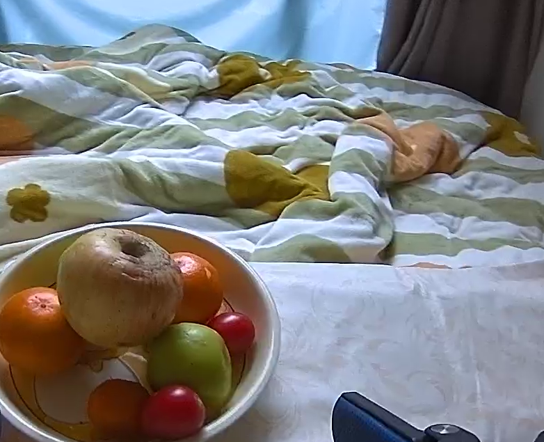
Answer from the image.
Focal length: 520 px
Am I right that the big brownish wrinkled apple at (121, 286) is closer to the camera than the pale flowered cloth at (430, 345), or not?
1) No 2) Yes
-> 2
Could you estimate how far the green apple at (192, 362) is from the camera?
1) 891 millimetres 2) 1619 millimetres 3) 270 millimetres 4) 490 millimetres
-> 3
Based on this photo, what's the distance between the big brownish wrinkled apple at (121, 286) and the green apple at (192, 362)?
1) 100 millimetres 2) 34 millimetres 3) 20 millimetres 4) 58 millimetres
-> 4
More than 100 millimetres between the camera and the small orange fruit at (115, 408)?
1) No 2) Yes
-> 2
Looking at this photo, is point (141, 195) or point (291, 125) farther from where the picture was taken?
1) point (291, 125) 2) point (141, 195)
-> 1
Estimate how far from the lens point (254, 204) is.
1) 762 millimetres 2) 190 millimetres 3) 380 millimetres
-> 1
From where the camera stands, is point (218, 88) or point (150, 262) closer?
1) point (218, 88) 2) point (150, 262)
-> 2
